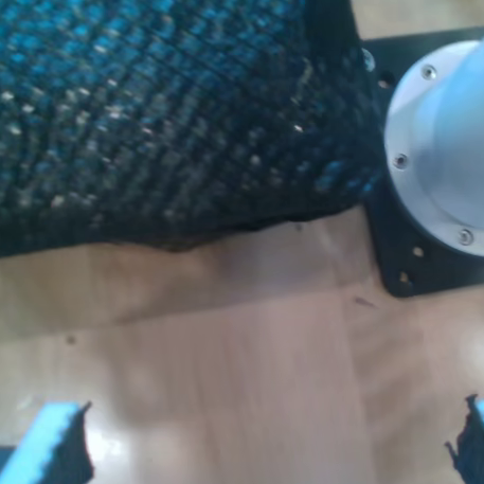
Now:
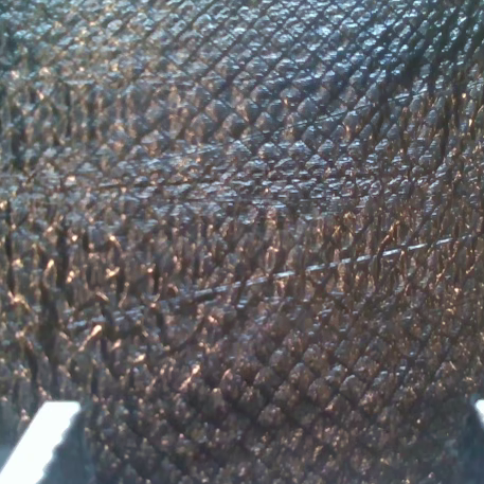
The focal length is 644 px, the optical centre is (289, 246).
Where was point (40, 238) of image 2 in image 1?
out of view
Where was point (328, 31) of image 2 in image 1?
out of view
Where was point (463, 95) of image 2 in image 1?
out of view
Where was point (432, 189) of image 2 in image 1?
out of view
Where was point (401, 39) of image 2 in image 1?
out of view
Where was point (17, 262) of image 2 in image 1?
out of view
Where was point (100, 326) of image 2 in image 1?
out of view
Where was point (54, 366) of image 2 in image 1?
out of view
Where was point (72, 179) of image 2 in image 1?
out of view
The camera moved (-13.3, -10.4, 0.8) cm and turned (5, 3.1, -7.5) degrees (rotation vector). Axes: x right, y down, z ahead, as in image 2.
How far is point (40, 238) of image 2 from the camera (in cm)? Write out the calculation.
Same point in image 1: out of view, so can't triangulate
Depth ~ 22.3 cm
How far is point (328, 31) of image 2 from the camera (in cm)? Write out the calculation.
Same point in image 1: out of view, so can't triangulate
Depth ~ 27.1 cm
